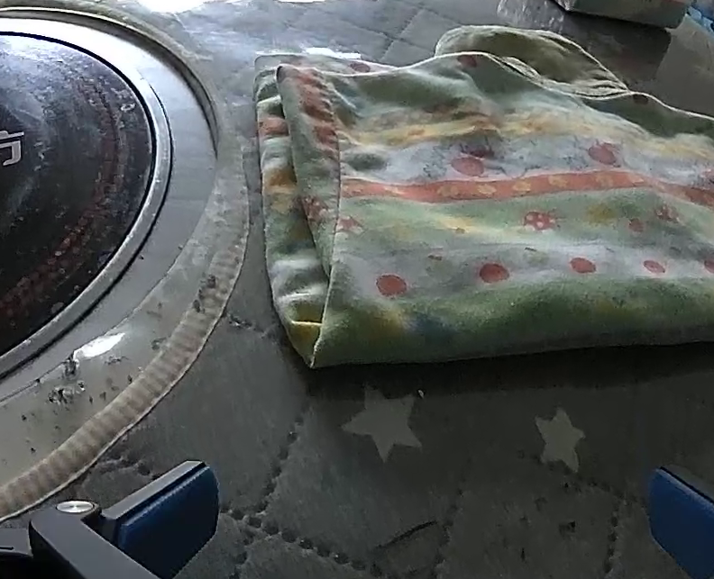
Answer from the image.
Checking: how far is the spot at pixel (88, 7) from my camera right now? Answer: roughly 12.9 inches
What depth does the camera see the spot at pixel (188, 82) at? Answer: roughly 11.8 inches
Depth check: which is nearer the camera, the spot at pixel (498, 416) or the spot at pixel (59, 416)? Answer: the spot at pixel (59, 416)
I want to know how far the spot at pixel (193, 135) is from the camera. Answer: roughly 10.8 inches
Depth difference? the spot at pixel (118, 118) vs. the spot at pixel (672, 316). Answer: roughly 1.8 inches
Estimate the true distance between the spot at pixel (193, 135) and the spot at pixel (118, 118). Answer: roughly 1.4 inches
